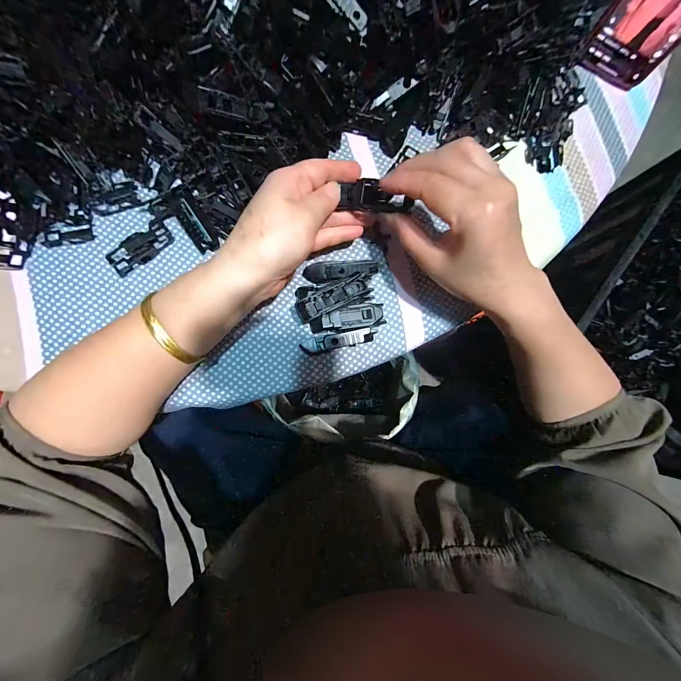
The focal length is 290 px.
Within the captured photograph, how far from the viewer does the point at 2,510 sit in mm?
170

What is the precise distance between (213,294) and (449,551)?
0.26m

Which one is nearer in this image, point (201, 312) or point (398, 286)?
point (201, 312)

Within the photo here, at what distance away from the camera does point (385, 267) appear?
0.899 ft

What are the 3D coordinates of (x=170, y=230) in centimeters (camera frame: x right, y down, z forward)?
(-15.0, -9.8, 25.7)

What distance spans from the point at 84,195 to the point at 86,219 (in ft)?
0.07

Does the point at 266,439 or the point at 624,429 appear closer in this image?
the point at 624,429

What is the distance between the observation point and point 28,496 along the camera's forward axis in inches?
6.83

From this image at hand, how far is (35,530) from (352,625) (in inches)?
8.78

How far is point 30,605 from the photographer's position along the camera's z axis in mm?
154

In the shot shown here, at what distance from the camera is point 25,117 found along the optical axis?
0.21 meters

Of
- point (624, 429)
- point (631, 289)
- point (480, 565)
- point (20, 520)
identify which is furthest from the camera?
point (631, 289)

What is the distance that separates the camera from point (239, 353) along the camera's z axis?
10.08 inches

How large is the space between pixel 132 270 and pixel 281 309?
13.3 cm

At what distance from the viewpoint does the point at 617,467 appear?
0.23 meters

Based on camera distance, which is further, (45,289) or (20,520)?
(45,289)

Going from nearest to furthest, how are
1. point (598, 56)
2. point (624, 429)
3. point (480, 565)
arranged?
1. point (480, 565)
2. point (624, 429)
3. point (598, 56)

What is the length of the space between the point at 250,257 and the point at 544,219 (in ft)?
0.99

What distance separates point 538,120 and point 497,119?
0.138 feet

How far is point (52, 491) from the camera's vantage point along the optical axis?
179 millimetres

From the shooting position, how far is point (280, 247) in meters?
0.18

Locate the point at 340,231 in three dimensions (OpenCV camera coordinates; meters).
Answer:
(0.000, -0.090, 0.241)

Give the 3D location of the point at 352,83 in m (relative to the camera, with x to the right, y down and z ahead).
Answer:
(0.010, -0.221, 0.250)
